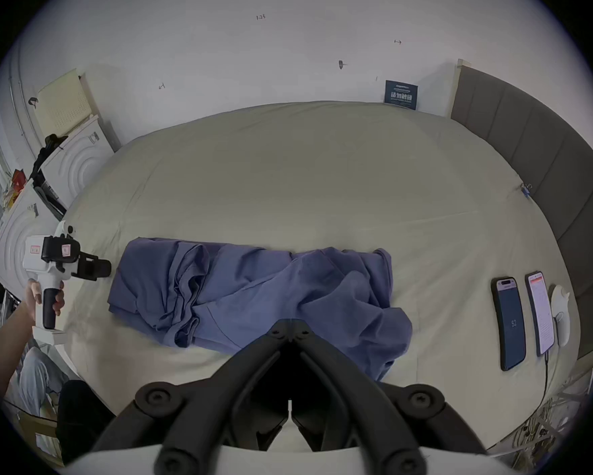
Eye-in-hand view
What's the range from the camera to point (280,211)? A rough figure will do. 31 centimetres
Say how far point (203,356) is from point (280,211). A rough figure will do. 24 centimetres
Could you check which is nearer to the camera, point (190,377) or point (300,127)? point (190,377)
